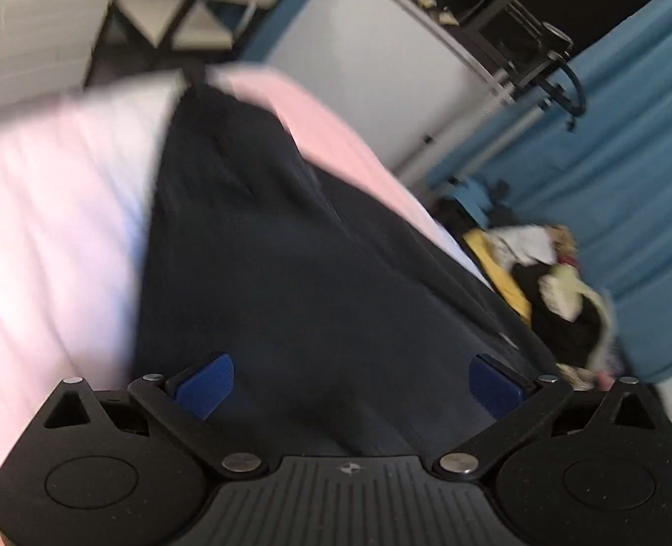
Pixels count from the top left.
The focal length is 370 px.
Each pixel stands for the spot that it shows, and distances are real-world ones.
As the crow flies, the spot at (282, 540) to the spot at (51, 220) is 281 millimetres.
Of the spot at (309, 127) and the spot at (282, 540), the one nearer the lens is the spot at (282, 540).
The z-distance from the camera to the spot at (66, 231) is 223 millimetres.
Relative to the camera, the spot at (463, 31) sits at a depth of 1254 millimetres.
Between the spot at (524, 64) and the spot at (463, 31), the distance is 516 millimetres.
Straight-line distance, the spot at (66, 231) to the spot at (458, 39): 1579 millimetres.
From where the picture was taken, the spot at (458, 39) is about 1262 millimetres away.
